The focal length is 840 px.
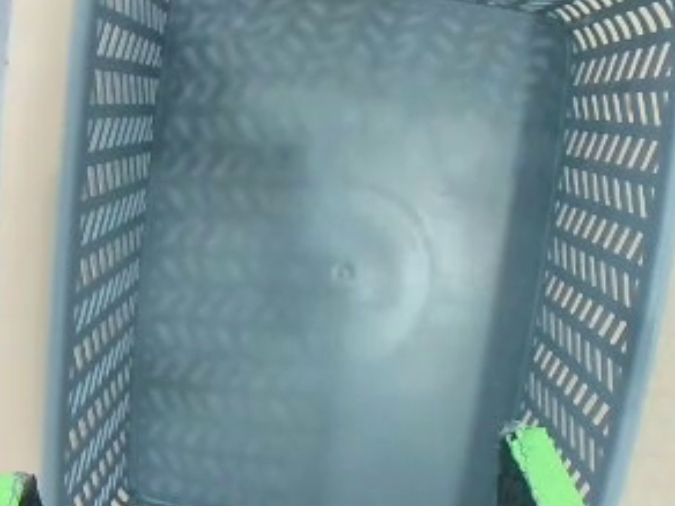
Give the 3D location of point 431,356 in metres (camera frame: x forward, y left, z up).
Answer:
(0.423, -0.048, -0.053)

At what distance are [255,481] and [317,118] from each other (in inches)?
7.58

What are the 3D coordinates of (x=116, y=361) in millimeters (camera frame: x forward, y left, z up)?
(380, 103, -51)

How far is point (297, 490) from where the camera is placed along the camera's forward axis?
0.435 metres

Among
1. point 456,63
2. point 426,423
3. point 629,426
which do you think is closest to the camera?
point 629,426

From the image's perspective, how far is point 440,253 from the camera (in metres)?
0.414

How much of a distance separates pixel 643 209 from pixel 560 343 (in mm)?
93

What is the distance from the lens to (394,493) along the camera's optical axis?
0.437 m

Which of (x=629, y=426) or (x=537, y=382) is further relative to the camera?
(x=537, y=382)

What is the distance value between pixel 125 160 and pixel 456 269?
0.558 feet

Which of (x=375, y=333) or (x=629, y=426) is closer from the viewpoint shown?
(x=629, y=426)

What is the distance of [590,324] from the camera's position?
34.7 centimetres

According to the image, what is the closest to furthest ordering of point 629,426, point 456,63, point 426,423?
point 629,426 → point 456,63 → point 426,423

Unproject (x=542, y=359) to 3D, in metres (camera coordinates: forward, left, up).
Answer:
(0.402, -0.101, -0.053)

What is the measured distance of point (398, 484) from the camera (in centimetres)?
43.6

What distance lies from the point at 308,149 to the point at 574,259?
13.7 centimetres

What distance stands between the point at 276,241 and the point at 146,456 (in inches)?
5.34

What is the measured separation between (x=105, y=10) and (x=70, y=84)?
32mm

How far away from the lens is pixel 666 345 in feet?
1.414

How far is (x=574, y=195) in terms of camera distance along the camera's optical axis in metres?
0.385

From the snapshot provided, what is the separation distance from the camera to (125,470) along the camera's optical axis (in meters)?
0.425

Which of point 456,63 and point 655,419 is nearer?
point 456,63

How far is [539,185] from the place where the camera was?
409 millimetres
